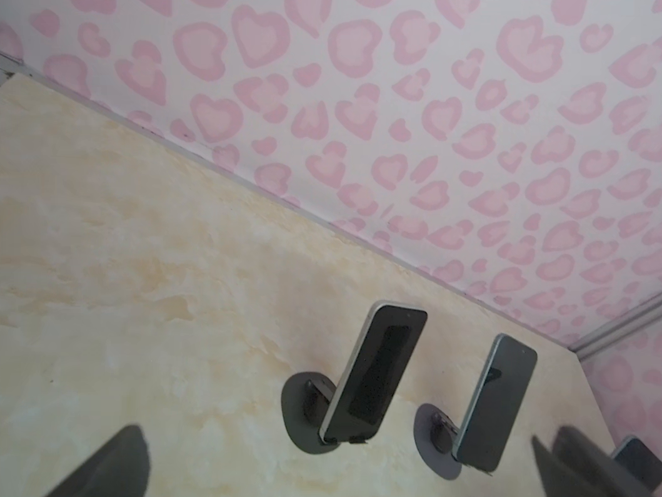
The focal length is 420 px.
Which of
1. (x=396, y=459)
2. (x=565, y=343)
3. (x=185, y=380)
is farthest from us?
(x=565, y=343)

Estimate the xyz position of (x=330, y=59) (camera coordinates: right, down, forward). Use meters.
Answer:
(-0.001, -0.234, 0.535)

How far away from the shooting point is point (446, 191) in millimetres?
680

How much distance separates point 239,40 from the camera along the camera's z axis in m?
0.520

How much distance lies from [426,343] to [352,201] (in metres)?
0.241

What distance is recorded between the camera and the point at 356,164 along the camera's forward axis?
64.6 centimetres

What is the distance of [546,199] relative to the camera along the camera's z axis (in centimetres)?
68.8

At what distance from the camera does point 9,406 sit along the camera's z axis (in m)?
0.343

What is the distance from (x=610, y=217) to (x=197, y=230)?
2.228 feet

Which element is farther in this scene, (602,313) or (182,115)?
(602,313)

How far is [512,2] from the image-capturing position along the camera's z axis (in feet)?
1.592

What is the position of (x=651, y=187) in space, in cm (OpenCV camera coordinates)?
(53.0, -9.6, 66.9)

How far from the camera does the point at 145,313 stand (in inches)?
17.36

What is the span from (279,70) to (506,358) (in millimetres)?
445

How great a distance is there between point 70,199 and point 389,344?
1.206 feet

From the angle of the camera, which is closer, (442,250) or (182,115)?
(182,115)

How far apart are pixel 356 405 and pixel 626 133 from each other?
1.791ft

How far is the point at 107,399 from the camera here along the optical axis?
0.383 meters

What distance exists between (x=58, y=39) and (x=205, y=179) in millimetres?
239

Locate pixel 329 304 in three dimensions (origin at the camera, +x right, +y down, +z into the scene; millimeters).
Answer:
(-2, 70, 594)

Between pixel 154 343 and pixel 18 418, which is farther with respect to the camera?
pixel 154 343

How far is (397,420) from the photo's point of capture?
0.549 m

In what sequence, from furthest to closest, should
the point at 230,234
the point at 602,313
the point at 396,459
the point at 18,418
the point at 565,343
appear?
the point at 565,343 → the point at 602,313 → the point at 230,234 → the point at 396,459 → the point at 18,418
